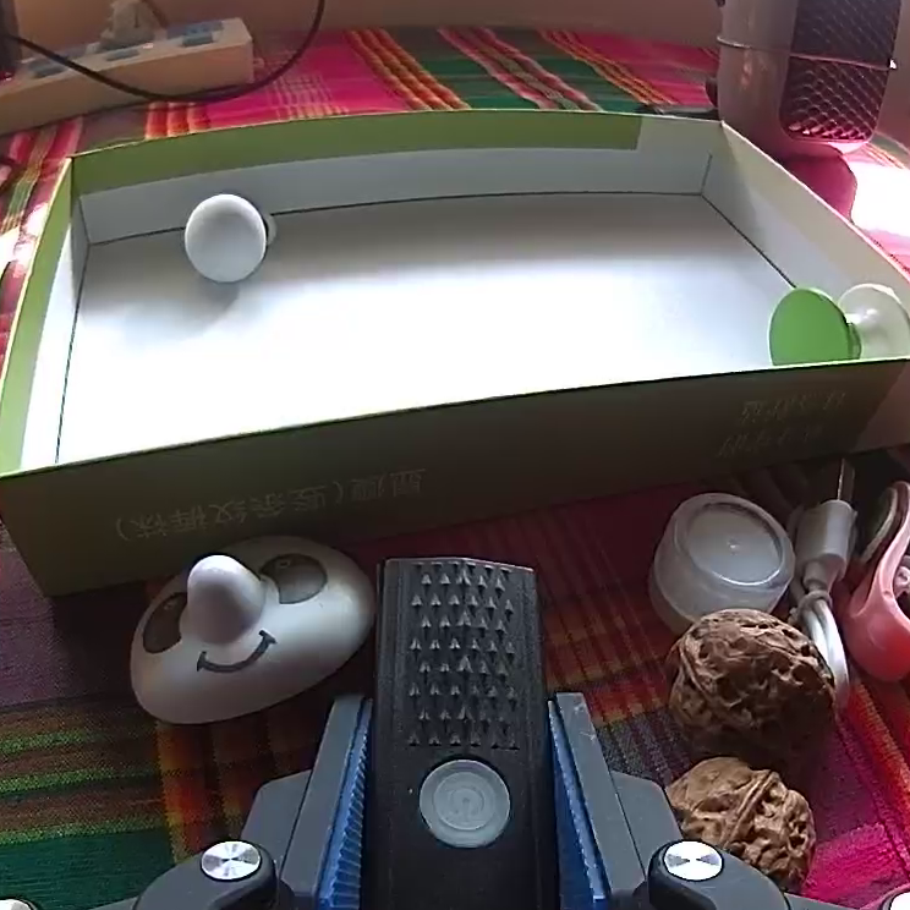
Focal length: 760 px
the white smiley holder seen at x=262, y=619, width
(Unit: inches) Digits only.
1

How far from the camera would you say the white smiley holder seen at x=262, y=619 is in inches? Digits only.
5

